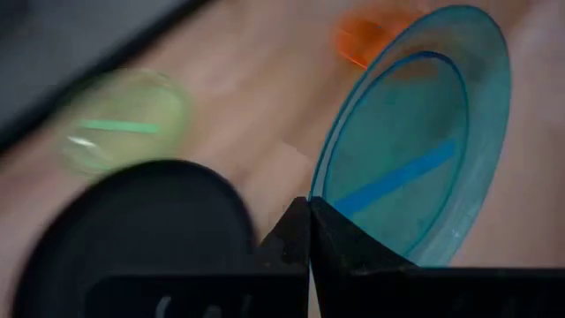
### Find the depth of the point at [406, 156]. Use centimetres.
13.9 centimetres

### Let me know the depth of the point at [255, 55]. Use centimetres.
39.9 centimetres

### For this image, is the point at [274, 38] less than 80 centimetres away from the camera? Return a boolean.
true

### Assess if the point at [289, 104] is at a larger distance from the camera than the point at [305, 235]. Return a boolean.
true

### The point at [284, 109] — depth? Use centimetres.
34.5 centimetres

